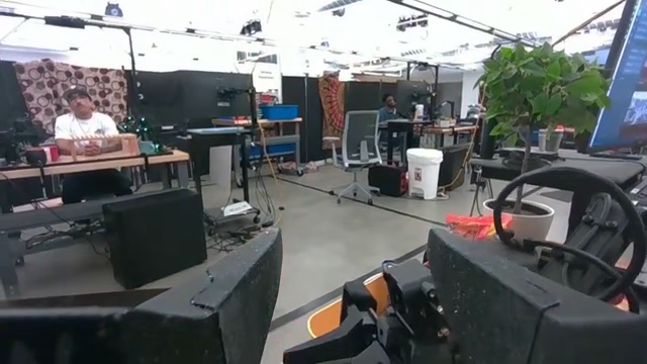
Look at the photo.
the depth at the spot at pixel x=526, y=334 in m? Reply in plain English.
The spot at pixel x=526, y=334 has a depth from the camera of 0.06 meters.
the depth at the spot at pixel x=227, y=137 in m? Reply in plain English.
The spot at pixel x=227, y=137 has a depth from the camera of 3.19 meters.
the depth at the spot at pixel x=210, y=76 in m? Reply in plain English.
The spot at pixel x=210, y=76 has a depth from the camera of 2.98 meters.
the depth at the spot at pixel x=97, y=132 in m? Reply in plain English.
The spot at pixel x=97, y=132 has a depth from the camera of 2.85 meters.
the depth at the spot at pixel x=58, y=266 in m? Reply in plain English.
The spot at pixel x=58, y=266 has a depth from the camera of 2.46 meters.
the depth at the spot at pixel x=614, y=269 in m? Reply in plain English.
The spot at pixel x=614, y=269 has a depth from the camera of 0.34 meters.
